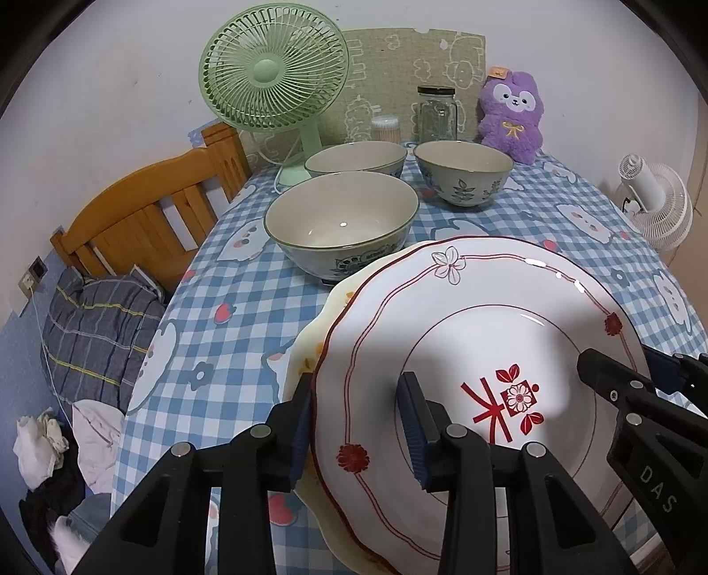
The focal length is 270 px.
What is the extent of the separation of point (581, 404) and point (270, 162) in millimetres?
674

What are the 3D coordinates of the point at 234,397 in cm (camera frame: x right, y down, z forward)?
(-9.5, 6.8, 18.7)

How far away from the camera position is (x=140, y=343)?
571 mm

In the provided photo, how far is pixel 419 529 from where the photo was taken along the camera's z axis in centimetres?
8.1

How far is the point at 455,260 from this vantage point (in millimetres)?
143

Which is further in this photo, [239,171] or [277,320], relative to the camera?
[239,171]

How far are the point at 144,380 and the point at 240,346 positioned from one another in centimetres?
11.9

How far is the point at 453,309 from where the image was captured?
0.144 metres

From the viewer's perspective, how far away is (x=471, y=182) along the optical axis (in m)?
0.250

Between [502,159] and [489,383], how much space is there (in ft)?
0.977

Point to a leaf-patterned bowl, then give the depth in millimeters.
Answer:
[462,177], 247 millimeters

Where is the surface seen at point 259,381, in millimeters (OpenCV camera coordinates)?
(-75, 56, 195)

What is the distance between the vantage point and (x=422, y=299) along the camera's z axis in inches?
5.50

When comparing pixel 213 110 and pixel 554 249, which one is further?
pixel 213 110

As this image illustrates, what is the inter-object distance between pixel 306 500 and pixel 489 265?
15.0 centimetres

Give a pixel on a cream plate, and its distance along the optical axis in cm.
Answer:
[309,349], 13.9 cm

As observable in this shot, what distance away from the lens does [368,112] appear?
0.466 meters

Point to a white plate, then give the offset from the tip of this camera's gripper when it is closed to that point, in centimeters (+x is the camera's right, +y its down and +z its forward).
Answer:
[478,354], offset (6.5, -1.1, 0.3)

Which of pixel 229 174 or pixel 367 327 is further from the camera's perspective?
pixel 229 174

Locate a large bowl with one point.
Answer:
[340, 221]

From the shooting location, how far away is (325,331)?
0.146 metres
